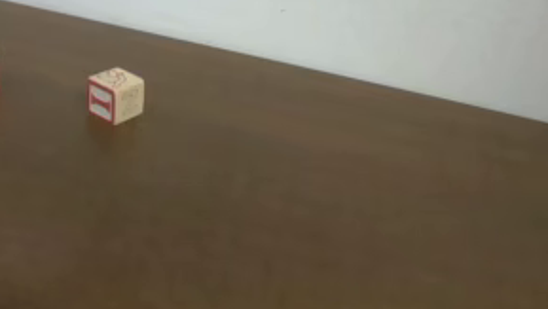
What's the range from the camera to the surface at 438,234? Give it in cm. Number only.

42.9

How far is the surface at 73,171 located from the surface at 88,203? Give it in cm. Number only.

3.6

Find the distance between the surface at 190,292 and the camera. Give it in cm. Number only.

34.4

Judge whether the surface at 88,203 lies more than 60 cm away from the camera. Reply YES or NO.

NO

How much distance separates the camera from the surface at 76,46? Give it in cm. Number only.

58.8

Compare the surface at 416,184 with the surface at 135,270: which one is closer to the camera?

surface at 135,270

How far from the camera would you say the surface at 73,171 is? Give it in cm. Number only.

42.1

